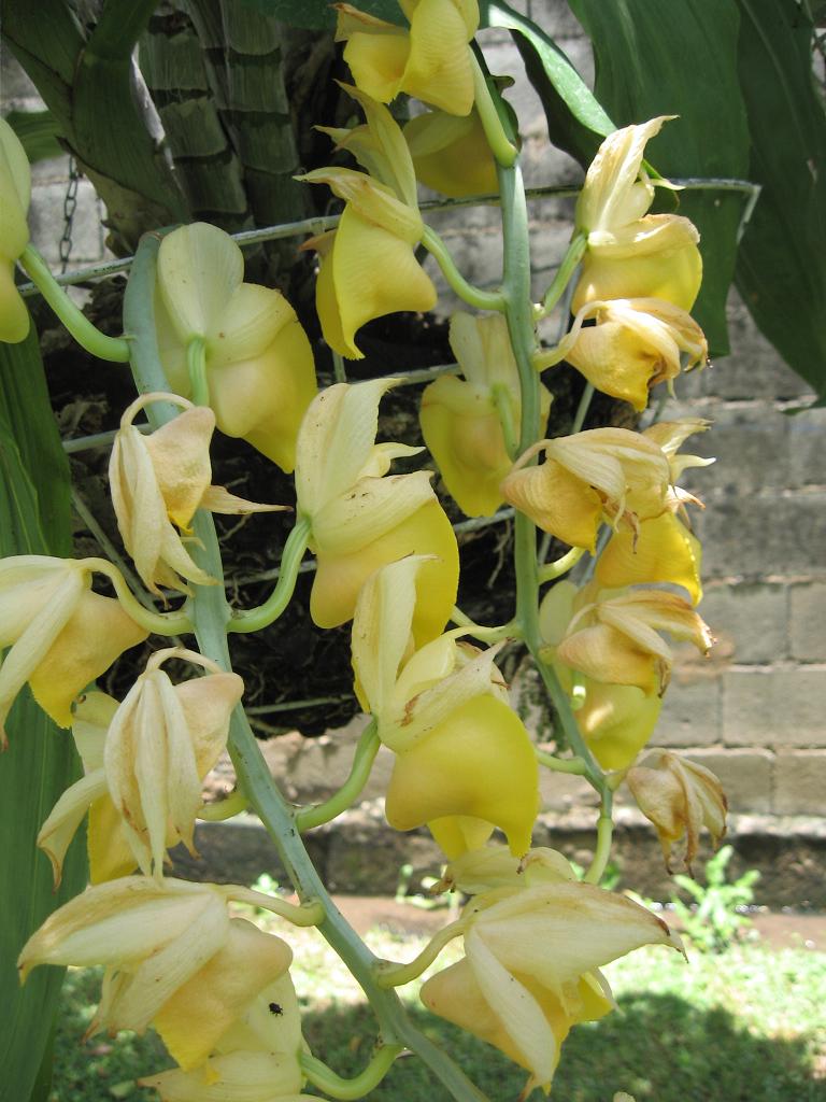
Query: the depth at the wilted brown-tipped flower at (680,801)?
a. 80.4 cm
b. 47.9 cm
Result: b
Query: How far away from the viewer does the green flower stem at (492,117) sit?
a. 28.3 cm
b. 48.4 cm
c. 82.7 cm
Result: b
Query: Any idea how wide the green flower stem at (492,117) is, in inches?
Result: 0.2 in
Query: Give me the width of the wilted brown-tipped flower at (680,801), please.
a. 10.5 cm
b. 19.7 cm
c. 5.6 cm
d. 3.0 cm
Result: d
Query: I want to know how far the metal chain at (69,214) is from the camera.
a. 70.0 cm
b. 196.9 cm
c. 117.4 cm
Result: c
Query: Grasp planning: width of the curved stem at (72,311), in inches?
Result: 0.2 in
